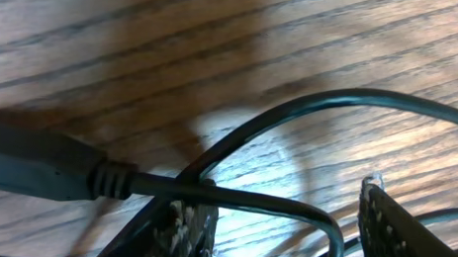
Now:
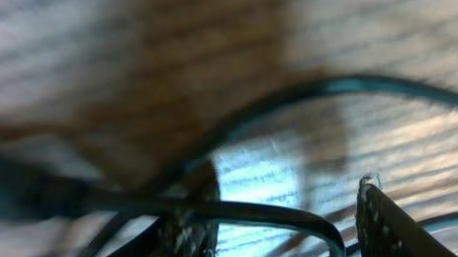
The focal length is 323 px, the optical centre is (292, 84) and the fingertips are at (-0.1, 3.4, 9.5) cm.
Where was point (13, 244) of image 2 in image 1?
[40, 245]
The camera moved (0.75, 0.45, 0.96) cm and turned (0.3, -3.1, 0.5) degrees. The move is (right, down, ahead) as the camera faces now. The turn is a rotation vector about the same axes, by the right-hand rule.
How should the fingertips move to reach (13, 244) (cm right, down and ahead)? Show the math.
Same point in image 1: (40, 245)
Lens distortion: small
Without the rotation = (40, 245) rotated by (-0.3, 3.1, -0.5) degrees = (68, 243)
Disparity in x = 68 - 13 = 55 px
Pixels from centre = 68 - 292 = -224 px
Depth = (focal length * move right - pixels from centre * move ahead) / disparity = (323 * 0.75 - (-224) * 0.96) / 55 = (242.25 - (-215.04)) / 55 = 457.29 / 55 = 8.3 cm
Right of the camera = (x - centre x) * depth / focal length = (13 - 292) * 8.3 / 323 = -7.2 cm
Down from the camera = (y - centre y) * depth / focal length = (244 - 84) * 8.3 / 323 = 4.1 cm
Offset = (right, down, depth) - fingertips = (-7.2, 4.1, 8.3) - (-0.1, 3.4, 9.5) = (-7.1, 0.7, -1.2) cm
Between the fingers? no
